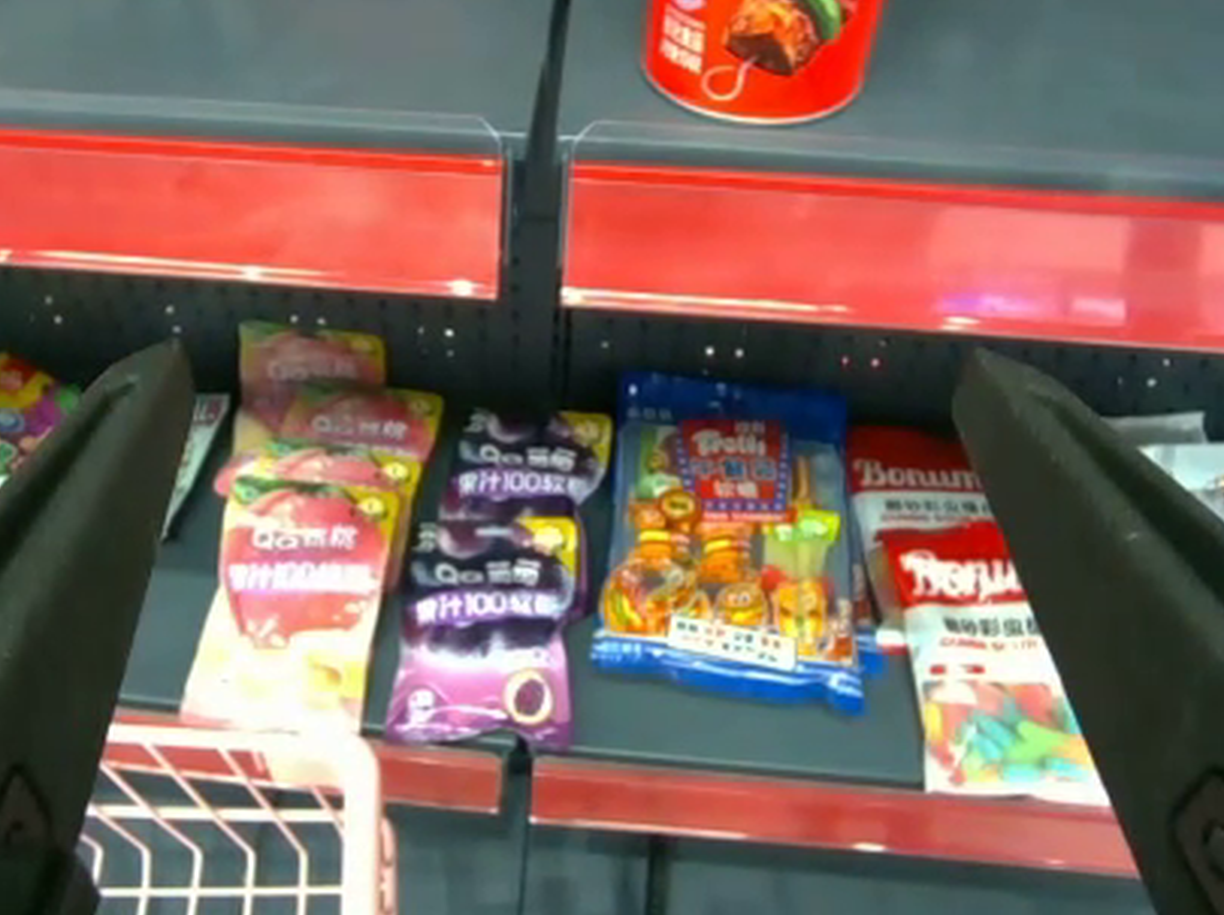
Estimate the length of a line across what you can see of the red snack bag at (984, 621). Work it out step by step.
Real span ≈ 16.2 cm
Opposite edges: (967, 525), (1016, 796)
Apparent span = √((1016 - 967)² + (796 - 525)²) = 275 px
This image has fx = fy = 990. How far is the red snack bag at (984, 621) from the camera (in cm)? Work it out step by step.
Depth = focal length · real span / apparent span = 990 · 16.2 / 275 = 58.3 cm
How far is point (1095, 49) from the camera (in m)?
0.318
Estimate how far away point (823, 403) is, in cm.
72.0
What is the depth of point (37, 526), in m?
0.093
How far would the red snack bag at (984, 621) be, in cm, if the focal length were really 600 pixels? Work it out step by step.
Depth = focal length · real span / apparent span = 600 · 16.2 / 275 = 35.3 cm
